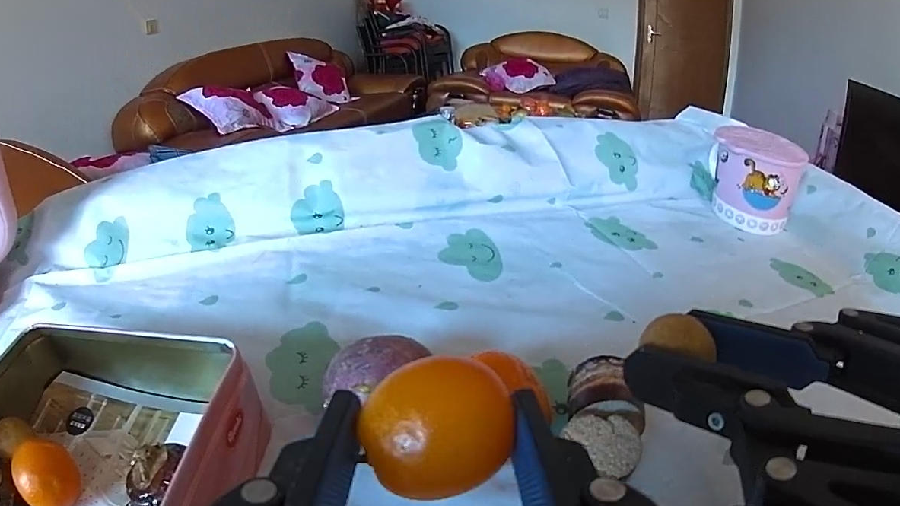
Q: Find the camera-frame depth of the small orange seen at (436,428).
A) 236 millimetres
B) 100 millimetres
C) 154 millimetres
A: B
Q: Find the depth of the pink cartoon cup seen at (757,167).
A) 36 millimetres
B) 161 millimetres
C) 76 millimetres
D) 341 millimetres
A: D
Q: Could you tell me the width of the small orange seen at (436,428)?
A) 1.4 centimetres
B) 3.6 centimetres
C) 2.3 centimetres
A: B
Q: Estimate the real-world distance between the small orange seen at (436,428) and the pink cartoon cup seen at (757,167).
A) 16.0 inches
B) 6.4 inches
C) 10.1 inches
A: A
